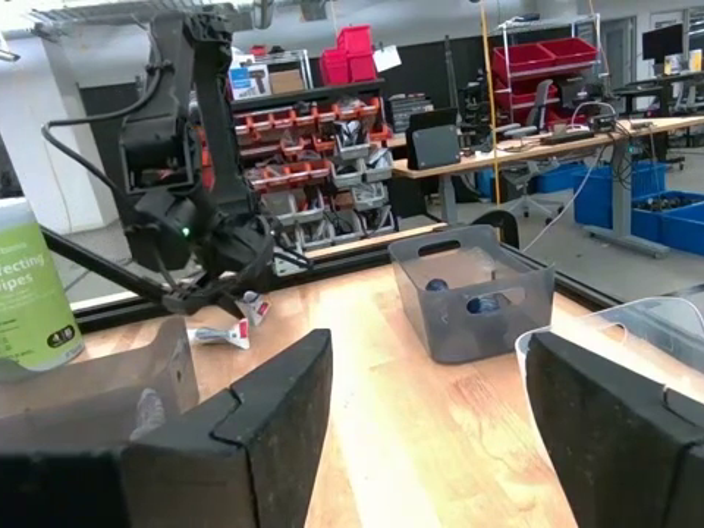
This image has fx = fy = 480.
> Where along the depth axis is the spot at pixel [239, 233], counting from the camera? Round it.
Depth: 0.6 m.
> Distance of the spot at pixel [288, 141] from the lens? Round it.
Its depth is about 2.3 m.
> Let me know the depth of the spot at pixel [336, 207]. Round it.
Approximately 2.4 m.
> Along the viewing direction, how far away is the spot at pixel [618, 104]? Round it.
The depth is 3.1 m.
